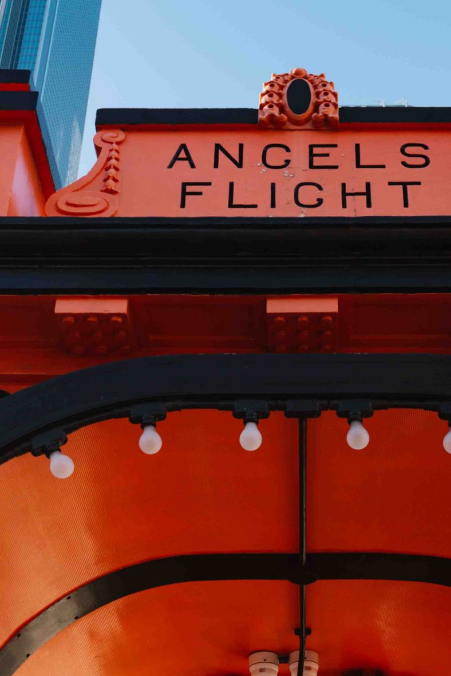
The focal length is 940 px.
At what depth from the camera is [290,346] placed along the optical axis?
543 cm

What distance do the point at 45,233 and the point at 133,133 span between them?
5.18 ft

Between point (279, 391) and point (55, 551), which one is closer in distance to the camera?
point (279, 391)

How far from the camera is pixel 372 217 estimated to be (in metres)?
5.34

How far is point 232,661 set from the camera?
8561 mm

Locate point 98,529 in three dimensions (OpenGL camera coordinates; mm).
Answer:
(-849, -1290, -6315)

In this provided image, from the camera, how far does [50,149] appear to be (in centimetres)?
690

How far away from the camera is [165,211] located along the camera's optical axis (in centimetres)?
629

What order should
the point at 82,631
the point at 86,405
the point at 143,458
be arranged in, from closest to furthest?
the point at 86,405 < the point at 143,458 < the point at 82,631

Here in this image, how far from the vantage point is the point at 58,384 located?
492cm

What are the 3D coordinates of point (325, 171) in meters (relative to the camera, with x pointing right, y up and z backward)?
(0.68, 1.10, -6.45)

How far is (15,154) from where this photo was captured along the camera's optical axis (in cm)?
643

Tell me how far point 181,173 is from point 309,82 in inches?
45.8

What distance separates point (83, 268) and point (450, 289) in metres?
2.06

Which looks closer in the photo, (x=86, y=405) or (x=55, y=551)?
(x=86, y=405)

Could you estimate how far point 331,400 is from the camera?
482cm

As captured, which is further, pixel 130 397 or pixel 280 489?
pixel 280 489

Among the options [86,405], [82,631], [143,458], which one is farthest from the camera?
[82,631]

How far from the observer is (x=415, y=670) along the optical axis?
28.1ft

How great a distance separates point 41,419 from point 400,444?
2199 mm

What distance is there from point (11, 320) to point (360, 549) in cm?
304

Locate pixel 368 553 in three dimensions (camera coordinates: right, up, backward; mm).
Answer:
(1067, -1601, -6862)

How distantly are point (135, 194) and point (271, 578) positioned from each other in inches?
119
